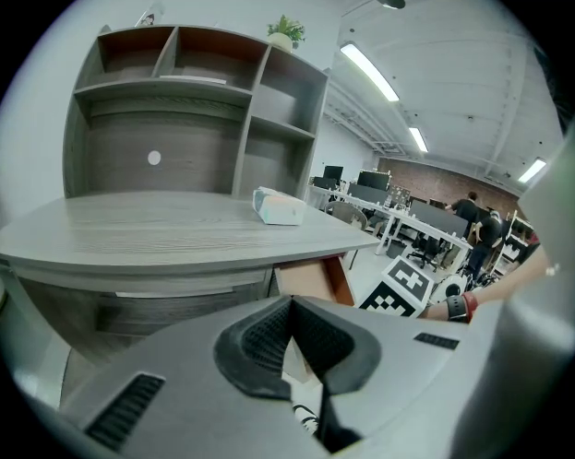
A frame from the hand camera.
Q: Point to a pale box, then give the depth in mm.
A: 279,207, 260 millimetres
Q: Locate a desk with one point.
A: 159,225
